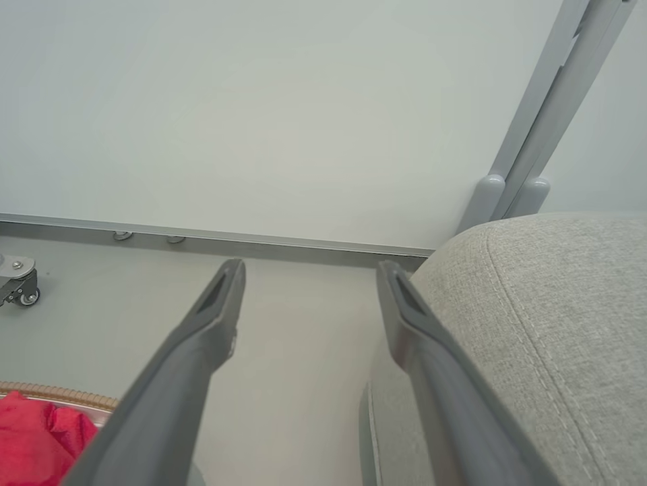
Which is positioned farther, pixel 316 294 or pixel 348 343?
pixel 316 294

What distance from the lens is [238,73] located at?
41.8 cm

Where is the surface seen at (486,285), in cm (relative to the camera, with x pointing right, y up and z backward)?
(10.5, -2.8, -22.1)

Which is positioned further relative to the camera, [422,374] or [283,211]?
[283,211]

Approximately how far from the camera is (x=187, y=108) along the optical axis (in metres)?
0.446

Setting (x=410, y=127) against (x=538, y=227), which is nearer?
(x=538, y=227)

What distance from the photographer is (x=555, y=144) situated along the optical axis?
476mm

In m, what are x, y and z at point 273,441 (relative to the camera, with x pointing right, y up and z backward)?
(-0.063, -0.254, -0.417)

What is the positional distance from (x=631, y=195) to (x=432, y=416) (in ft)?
2.127

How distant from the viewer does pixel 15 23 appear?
37.1cm

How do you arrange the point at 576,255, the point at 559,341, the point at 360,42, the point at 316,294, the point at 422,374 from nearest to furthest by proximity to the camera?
1. the point at 422,374
2. the point at 559,341
3. the point at 576,255
4. the point at 360,42
5. the point at 316,294

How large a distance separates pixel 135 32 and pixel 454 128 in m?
0.433

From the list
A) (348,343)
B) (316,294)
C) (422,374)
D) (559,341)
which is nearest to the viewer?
(422,374)

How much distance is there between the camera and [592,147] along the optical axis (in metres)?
0.477

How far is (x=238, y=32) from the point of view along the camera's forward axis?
38.7 centimetres

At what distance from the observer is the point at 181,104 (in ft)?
1.452

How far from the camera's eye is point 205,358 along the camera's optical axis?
0.259ft

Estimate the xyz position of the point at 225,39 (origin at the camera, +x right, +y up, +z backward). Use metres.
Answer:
(-0.120, 0.250, -0.392)

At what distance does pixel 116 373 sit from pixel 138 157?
0.328 metres

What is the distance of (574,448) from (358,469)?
328 millimetres

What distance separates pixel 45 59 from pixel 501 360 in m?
0.602

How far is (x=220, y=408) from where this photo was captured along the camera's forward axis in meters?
0.438

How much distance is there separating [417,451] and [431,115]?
0.395 metres
